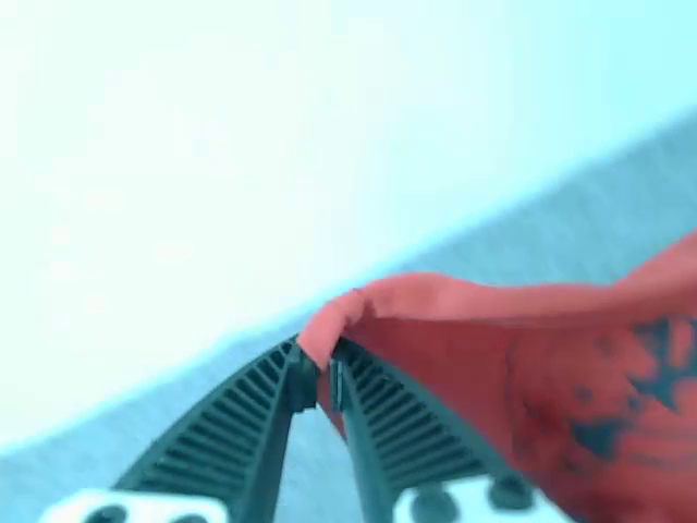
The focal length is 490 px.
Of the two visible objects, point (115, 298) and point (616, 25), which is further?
point (115, 298)

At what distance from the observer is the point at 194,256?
0.511m

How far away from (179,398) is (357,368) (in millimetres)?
443

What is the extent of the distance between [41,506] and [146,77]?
416 millimetres

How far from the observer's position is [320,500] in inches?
15.25

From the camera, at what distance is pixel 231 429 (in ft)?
0.316

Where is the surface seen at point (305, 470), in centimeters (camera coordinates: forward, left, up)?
(40.9, 3.4, -17.2)

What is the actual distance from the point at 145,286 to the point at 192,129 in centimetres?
18.6

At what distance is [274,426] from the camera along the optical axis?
10.2 centimetres

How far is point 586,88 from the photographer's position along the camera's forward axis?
1.598 feet

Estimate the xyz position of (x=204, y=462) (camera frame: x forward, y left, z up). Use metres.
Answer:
(0.087, 0.025, -0.035)

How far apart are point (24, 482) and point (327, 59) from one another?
51.8cm

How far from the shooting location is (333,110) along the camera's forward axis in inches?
17.80

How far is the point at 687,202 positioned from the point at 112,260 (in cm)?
55.1

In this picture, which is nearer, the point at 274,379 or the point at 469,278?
the point at 274,379

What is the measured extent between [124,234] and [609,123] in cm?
49.8

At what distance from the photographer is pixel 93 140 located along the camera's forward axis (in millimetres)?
415

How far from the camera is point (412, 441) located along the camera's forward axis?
0.092 m

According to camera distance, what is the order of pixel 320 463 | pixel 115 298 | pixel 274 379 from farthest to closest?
pixel 115 298 → pixel 320 463 → pixel 274 379

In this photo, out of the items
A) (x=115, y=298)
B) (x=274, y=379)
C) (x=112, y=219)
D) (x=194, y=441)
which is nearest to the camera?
(x=194, y=441)

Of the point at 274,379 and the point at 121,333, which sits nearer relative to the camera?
the point at 274,379

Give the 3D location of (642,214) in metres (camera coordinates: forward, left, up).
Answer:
(0.461, -0.276, 0.045)

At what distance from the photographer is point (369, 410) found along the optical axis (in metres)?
0.103
